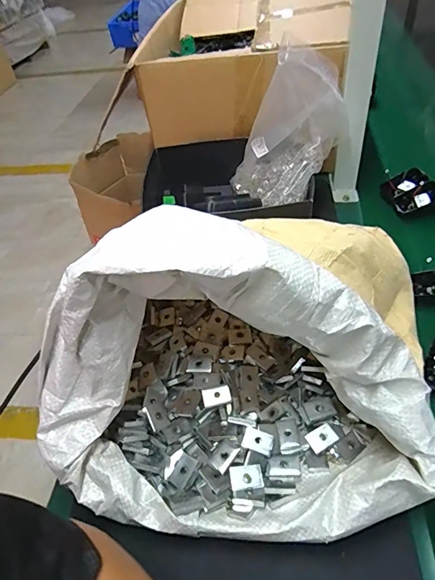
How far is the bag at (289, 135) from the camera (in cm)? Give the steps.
Endpoints: (323, 54), (267, 207)
Real size ≈ 23.6 cm
Size in the image = √((323 − 267)² + (207 − 54)²) = 163 px
Focal length ≈ 410 px
Depth = focal length × real size / size in the image = 410 × 23.6 / 163 = 59.4 cm
